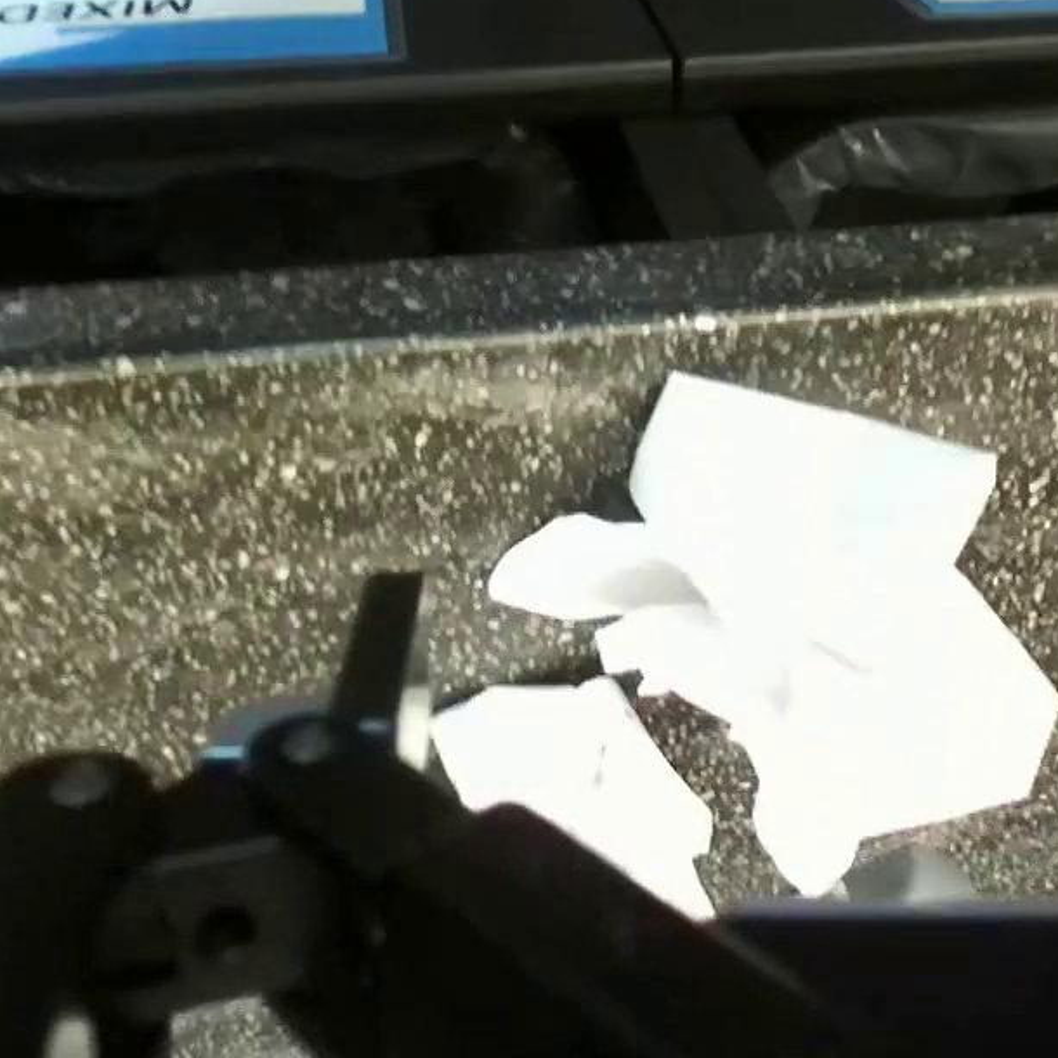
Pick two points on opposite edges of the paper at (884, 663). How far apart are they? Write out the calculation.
Actual size ~ 11.2 cm
Edge pixels: (645, 434), (1023, 796)
Size in the image = sqrt((1023 - 645)**2 + (796 - 434)**2) = 523 px
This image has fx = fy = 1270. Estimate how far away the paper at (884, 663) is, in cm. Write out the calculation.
Distance = focal length * actual size / size in the image = 1270 * 11.2 / 523 = 27.2 cm
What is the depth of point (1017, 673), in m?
0.274
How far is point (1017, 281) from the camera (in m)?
0.290
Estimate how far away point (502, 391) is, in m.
0.287
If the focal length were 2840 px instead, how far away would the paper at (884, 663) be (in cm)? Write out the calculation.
Distance = focal length * actual size / size in the image = 2840 * 11.2 / 523 = 60.8 cm
